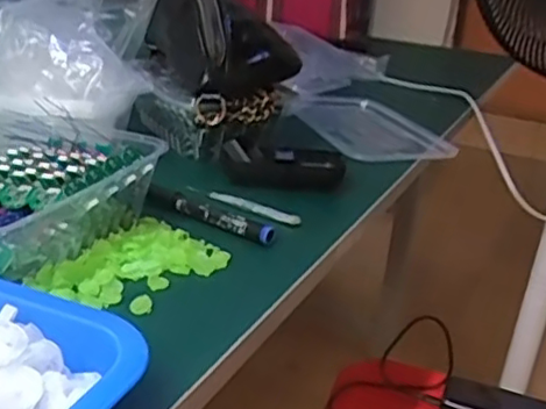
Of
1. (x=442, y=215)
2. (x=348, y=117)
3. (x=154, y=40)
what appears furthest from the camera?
(x=442, y=215)

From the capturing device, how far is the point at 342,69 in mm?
899

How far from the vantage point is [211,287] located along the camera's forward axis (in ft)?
1.563

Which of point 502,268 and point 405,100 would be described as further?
point 502,268

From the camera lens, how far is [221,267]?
0.494 meters

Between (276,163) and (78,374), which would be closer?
(78,374)

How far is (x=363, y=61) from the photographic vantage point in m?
0.972

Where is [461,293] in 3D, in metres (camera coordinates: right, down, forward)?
(0.481, 0.228, 1.830)

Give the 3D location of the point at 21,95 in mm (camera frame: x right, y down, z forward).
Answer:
(-218, -94, 605)

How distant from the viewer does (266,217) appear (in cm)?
58.2

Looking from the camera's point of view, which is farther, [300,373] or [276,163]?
[300,373]

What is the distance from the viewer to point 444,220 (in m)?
1.562

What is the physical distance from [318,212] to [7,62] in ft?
0.973

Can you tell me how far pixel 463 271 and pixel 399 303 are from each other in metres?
0.180

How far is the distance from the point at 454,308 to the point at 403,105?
950 mm

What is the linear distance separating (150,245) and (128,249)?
0.017m

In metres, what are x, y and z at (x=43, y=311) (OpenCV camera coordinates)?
(-0.121, 0.057, 0.368)

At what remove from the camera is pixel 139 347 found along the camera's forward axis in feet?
1.138

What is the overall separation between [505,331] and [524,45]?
139.6cm

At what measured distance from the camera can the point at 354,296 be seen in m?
1.731

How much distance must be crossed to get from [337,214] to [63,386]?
0.334 m

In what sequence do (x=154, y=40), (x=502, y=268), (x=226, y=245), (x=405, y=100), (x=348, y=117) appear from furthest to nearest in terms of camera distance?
(x=502, y=268)
(x=405, y=100)
(x=348, y=117)
(x=154, y=40)
(x=226, y=245)

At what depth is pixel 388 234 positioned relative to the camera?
5.130 ft
